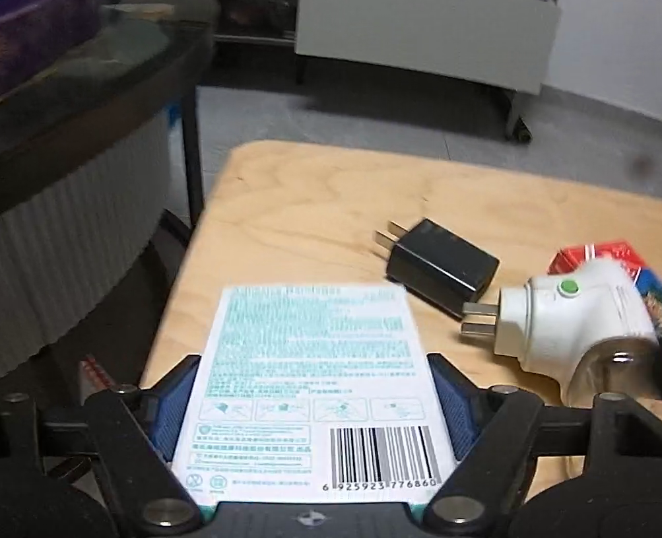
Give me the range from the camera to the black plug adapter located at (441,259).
Looking through the camera, the black plug adapter located at (441,259) is about 0.229 m away.

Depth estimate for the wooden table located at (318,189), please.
The camera is separated from the wooden table located at (318,189) by 0.298 m.

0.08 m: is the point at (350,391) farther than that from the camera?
Yep.

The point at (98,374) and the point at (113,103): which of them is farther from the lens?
Depth comparison of the point at (98,374) and the point at (113,103): the farther is the point at (98,374).

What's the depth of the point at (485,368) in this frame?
The z-distance from the camera to the point at (485,368) is 0.209 m.

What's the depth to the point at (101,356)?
From the viewpoint of this photo, the point at (101,356) is 0.499 m away.

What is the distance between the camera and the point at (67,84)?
The z-distance from the camera to the point at (67,84) is 0.252 m.

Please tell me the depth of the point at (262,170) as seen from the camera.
From the viewpoint of this photo, the point at (262,170) is 0.308 m away.

